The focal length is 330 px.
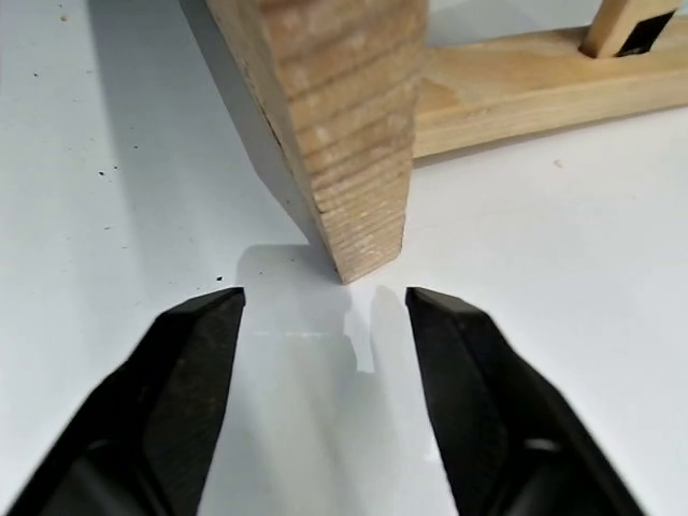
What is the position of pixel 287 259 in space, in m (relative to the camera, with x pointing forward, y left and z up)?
(0.123, 0.019, 0.007)

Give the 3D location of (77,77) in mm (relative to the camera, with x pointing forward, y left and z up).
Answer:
(173, 140, 107)

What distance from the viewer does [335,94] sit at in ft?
0.163

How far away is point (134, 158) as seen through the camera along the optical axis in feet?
0.483

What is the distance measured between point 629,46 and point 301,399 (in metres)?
0.165

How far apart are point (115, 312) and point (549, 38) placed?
0.623ft

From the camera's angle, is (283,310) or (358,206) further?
(283,310)

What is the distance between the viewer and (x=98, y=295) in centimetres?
12.3

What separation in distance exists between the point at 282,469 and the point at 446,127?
12.3cm

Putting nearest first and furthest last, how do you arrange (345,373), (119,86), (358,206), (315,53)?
(315,53) < (358,206) < (345,373) < (119,86)

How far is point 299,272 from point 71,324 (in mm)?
85

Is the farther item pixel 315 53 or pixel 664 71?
pixel 664 71

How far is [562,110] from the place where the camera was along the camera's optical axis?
0.119 metres

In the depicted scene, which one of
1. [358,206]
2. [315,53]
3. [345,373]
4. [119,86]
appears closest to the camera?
[315,53]

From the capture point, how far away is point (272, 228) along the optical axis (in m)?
0.129

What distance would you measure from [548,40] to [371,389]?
5.58 inches

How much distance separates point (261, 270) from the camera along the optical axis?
0.122 meters

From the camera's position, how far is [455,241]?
11.9 cm

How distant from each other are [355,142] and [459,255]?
0.233 ft

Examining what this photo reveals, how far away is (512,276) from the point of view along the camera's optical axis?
0.112 meters

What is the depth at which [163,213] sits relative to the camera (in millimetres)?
135

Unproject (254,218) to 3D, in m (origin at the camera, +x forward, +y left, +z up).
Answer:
(0.131, 0.034, 0.023)

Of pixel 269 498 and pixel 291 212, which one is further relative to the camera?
pixel 291 212
